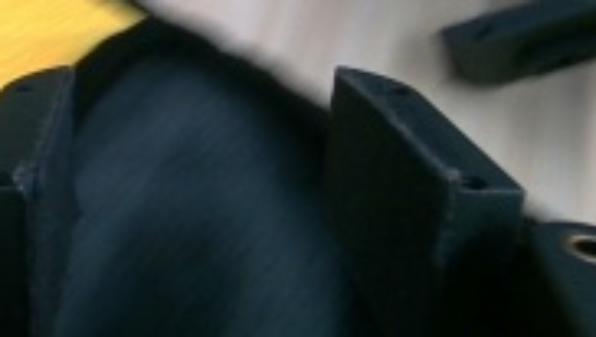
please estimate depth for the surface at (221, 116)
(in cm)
16.2
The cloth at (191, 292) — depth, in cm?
13.9
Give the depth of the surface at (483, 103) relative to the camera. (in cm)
21.5
